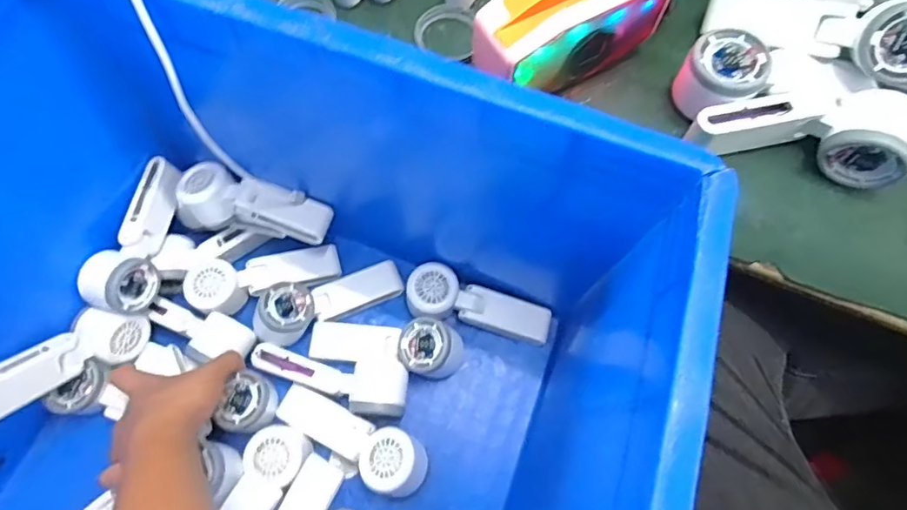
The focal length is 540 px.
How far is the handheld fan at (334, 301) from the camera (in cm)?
61.6
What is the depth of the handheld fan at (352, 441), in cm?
55.2
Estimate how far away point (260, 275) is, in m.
0.602
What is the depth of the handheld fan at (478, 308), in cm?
61.5
